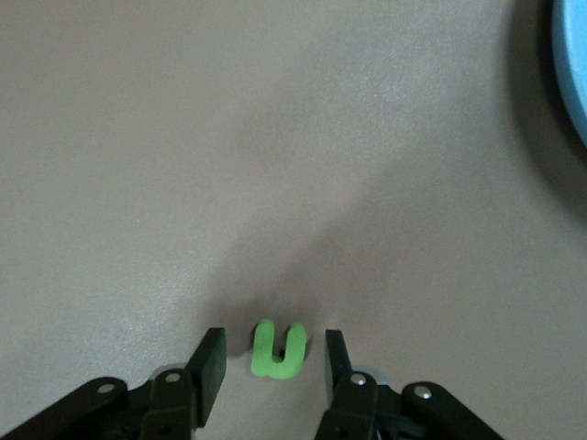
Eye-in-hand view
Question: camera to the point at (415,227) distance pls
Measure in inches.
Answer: 6.6 inches

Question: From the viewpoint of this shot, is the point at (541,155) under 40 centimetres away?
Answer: yes

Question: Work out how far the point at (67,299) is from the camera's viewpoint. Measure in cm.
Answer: 16.2 centimetres

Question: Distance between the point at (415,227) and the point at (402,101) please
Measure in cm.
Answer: 6.0 centimetres

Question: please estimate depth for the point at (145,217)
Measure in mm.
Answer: 163 millimetres

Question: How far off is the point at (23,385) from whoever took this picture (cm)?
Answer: 16.2 centimetres

